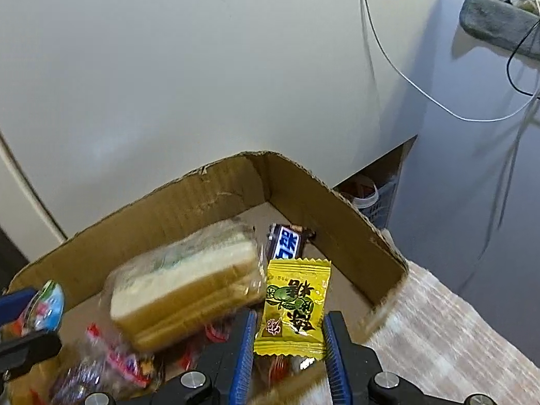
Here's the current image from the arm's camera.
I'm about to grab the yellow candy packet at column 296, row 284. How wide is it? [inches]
0.9 in
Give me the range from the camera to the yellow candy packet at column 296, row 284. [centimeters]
12.9 cm
